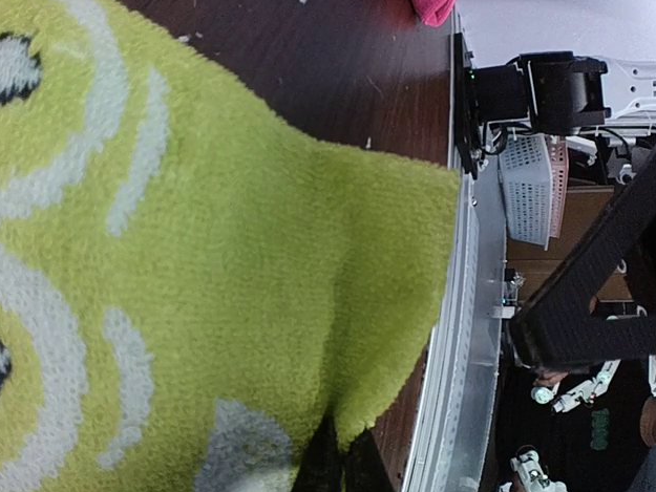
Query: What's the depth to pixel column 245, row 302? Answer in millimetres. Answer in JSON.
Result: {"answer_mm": 73}
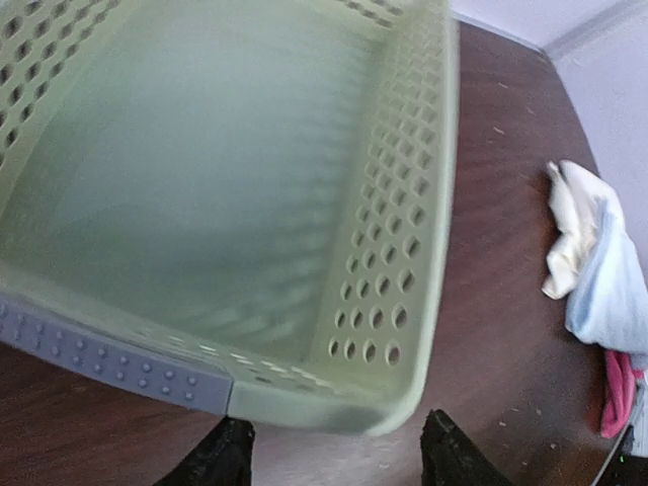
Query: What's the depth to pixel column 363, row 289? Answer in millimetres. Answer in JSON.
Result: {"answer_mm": 168}
